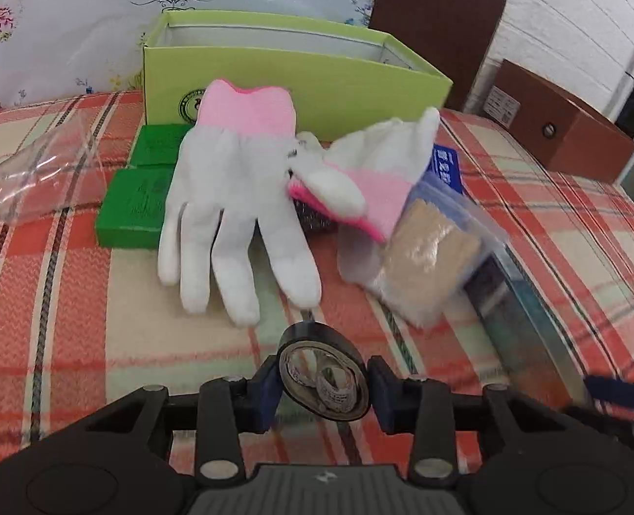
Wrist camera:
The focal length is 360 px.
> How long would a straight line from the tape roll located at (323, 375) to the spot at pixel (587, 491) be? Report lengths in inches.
approx. 4.0 inches
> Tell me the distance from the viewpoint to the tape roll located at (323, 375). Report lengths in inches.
approx. 5.2 inches
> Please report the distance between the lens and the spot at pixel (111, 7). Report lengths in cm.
approx. 28.1 centimetres
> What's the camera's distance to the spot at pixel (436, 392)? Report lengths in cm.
approx. 9.3 centimetres
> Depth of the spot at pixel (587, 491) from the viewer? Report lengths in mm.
approx. 41 millimetres
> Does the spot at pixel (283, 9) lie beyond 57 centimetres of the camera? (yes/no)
no
